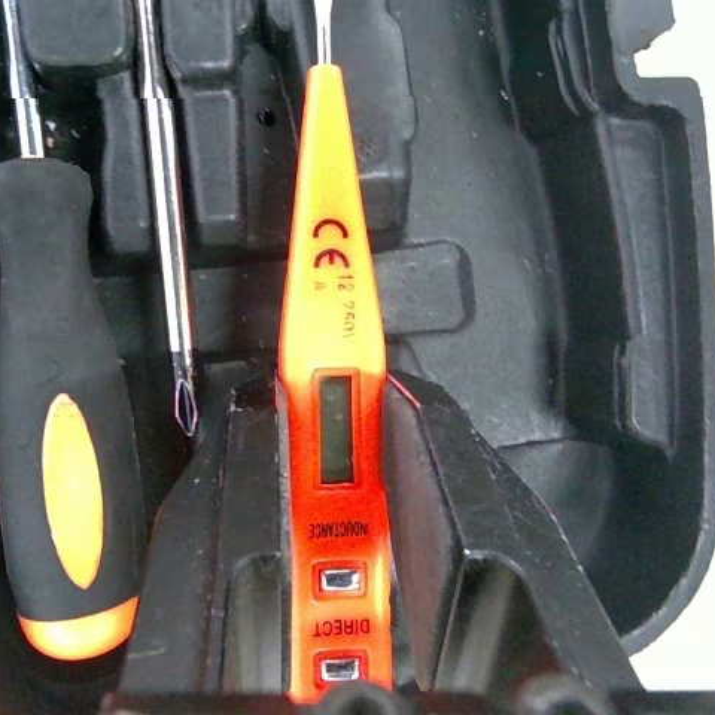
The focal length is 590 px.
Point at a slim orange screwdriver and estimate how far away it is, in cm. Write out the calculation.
Location: (331, 334)
Endpoints: (280, 351), (384, 348)
Size in the image = √((384 − 280)² + (351 − 348)²) = 104 px
Physical size ≈ 1.6 cm
Distance from the camera = focal length × physical size ÷ size in the image = 590 × 1.6 ÷ 104 = 9.1 cm
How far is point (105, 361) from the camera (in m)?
0.099
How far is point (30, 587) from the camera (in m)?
0.094
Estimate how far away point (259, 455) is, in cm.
7.2
